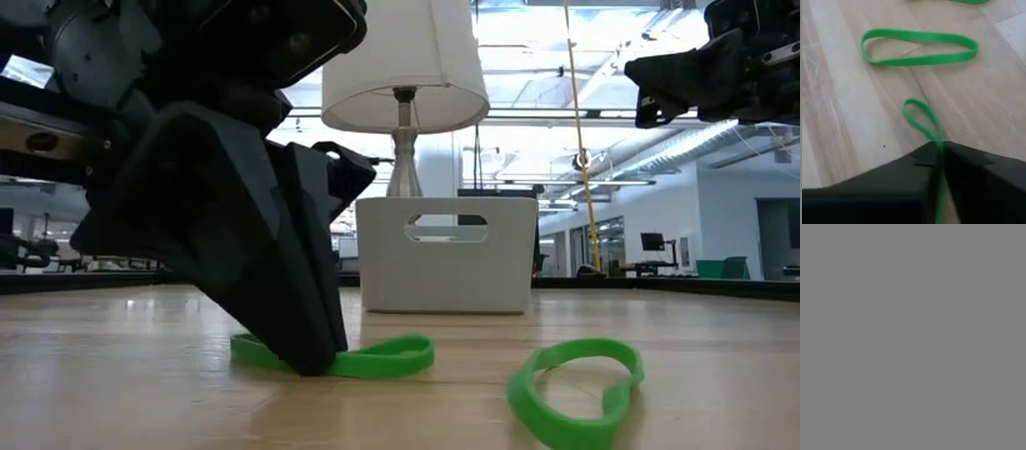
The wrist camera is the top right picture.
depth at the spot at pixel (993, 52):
12.3 centimeters
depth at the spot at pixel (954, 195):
8.1 centimeters
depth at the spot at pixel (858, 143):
11.7 centimeters
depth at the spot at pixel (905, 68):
12.2 centimeters
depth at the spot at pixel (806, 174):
11.4 centimeters
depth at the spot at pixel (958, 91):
11.2 centimeters
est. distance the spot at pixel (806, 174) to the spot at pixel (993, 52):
13.1 centimeters
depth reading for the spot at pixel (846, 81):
12.3 centimeters
